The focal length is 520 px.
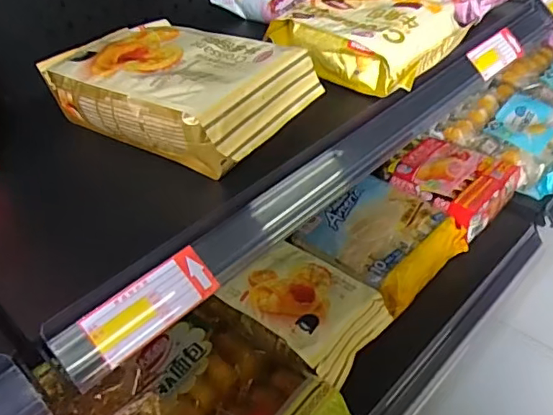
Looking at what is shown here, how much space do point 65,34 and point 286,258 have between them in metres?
0.389

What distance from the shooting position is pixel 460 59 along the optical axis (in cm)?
57.9

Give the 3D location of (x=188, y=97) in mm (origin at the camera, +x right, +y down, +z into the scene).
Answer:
(-72, -89, 424)

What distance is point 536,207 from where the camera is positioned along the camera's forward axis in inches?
33.51

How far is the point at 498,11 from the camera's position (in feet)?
2.153

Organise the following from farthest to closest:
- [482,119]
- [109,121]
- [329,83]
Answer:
[482,119] → [329,83] → [109,121]

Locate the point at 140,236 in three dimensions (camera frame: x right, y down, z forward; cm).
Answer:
(-16.9, 3.6, 64.4)

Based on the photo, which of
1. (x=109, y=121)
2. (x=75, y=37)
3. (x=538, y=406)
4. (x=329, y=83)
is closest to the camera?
(x=109, y=121)

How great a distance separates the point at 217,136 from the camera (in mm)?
413

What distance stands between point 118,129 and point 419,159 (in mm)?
537

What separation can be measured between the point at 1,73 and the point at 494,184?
0.678 meters

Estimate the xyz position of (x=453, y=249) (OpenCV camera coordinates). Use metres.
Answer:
(0.256, 0.061, 0.750)

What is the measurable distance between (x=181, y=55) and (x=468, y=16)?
1.080 ft

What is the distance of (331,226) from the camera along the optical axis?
75.3 cm

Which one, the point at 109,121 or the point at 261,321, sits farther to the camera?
the point at 261,321

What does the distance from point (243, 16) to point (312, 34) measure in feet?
0.716

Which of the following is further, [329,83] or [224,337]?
[224,337]

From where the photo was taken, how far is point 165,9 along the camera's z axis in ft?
2.250

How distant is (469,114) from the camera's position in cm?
93.7

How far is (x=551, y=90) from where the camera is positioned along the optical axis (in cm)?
95.0

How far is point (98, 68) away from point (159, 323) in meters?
0.270

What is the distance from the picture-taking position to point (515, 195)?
0.875m

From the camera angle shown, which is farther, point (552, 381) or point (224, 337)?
point (552, 381)
